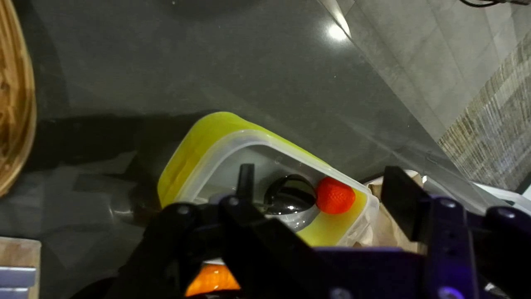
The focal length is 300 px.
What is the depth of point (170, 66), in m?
0.22
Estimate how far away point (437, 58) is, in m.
1.84
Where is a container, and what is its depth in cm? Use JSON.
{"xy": [225, 141], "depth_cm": 20.3}
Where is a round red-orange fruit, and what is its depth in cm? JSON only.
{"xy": [336, 195], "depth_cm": 33.2}
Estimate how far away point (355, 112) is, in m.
0.35
